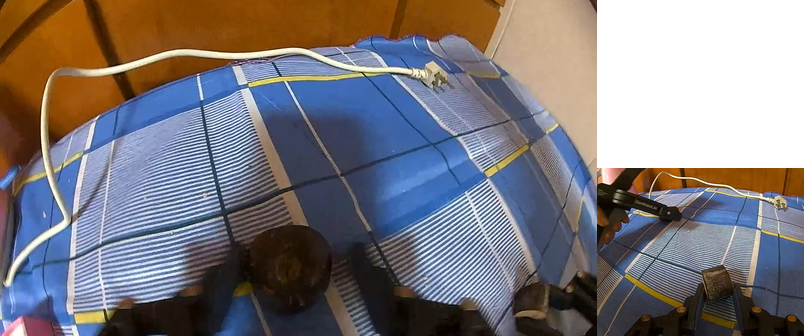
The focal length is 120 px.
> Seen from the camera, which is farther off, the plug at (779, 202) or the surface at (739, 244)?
The plug at (779, 202).
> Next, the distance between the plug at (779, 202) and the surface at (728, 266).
Roughly 22.3cm.
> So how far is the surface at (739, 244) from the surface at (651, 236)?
Roughly 16.1cm.
